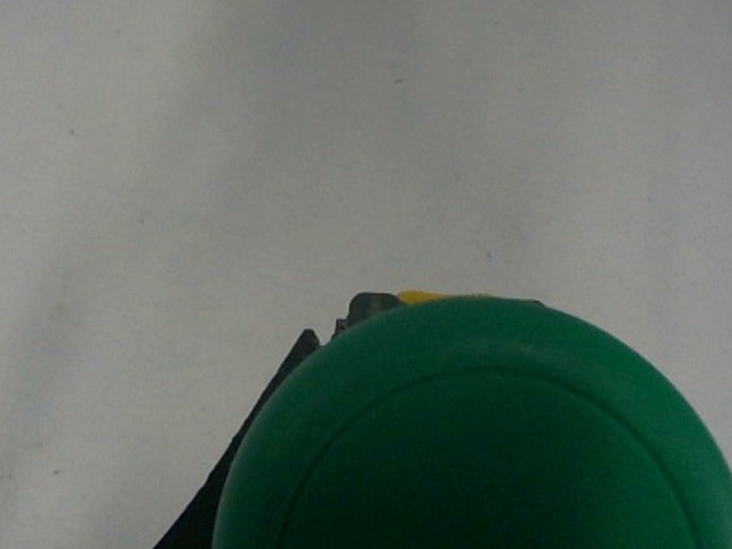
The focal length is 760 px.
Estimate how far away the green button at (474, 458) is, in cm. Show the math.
True size ≈ 4.2 cm
Edge pixels: (232, 458), (723, 458)
Apparent size = 723 - 232 = 491 px
Depth = focal length · true size / apparent size = 760 · 4.2 / 491 = 6.5 cm
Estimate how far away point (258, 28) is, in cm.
24.3
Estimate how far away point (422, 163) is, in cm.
23.0
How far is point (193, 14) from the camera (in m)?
0.242
